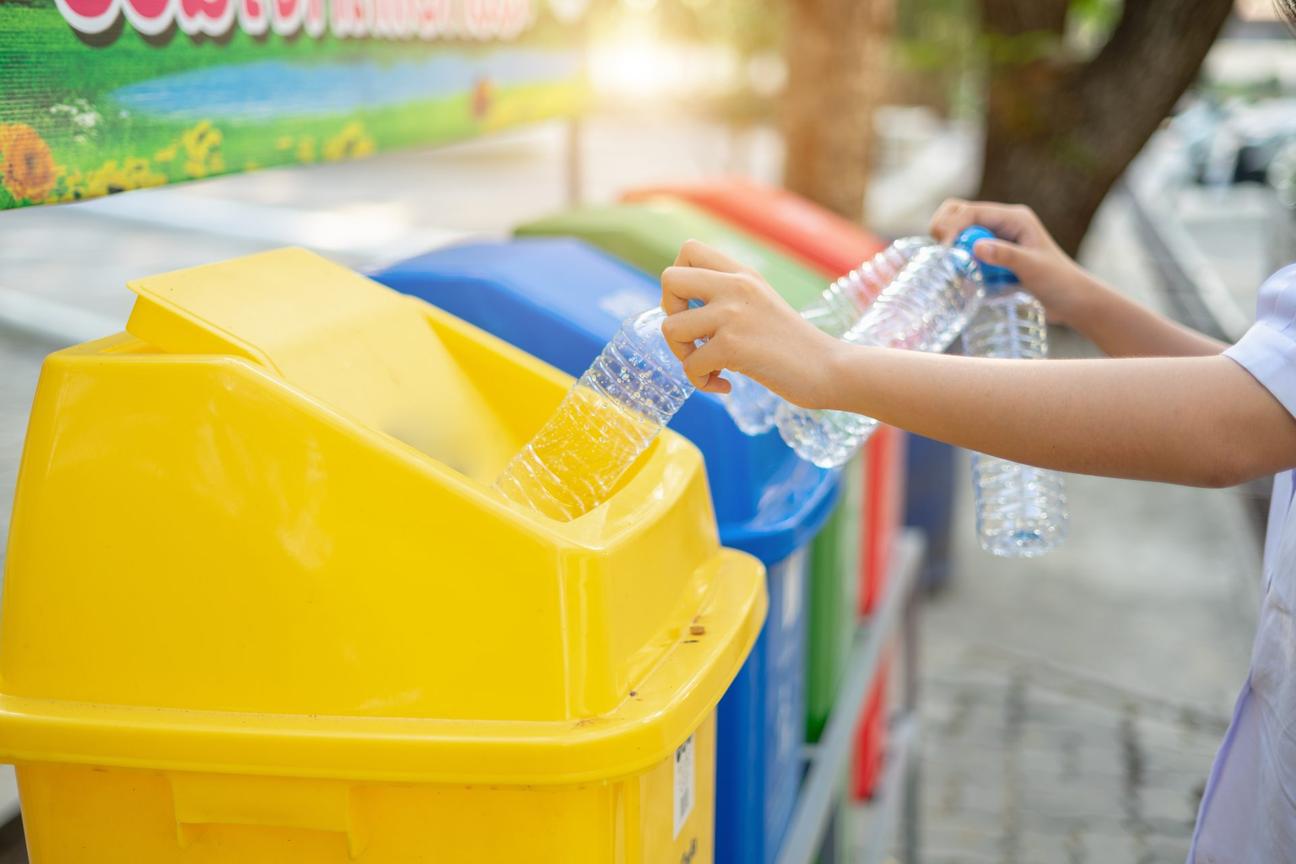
Tell me the distance from the camera to the green bin lid at (669,232). In cm, please. No need to be exact. Digits only.
143
Depth ordering question: the blue bin lid at (580,327) in front of the green recycling bin at (800,287) relative to the camera?
Yes.
Next: the empty plastic water bottle at (997,480) or the red recycling bin at (883,447), which is closer to the camera?
empty plastic water bottle
What's the distance between the empty plastic water bottle at (997,480) and the red recycling bin at (883,447)? In cm, please. No need to be exact. Digits only.
50
The green recycling bin at (800,287) is how far from the point at (83,721)? In cm, please. No need to be exact. Digits only.
81
From where this photo was taken, how far away is the point at (225,717)? In cm, please. No need to be exact. Digits only.
88
distance from camera to the point at (592,463)? In cm, please. No need to be exact. Digits only.
100
The blue bin lid at (580,327) from the green bin lid at (669,232), distance? In cm, please. No need to be exact. Digits only.
33
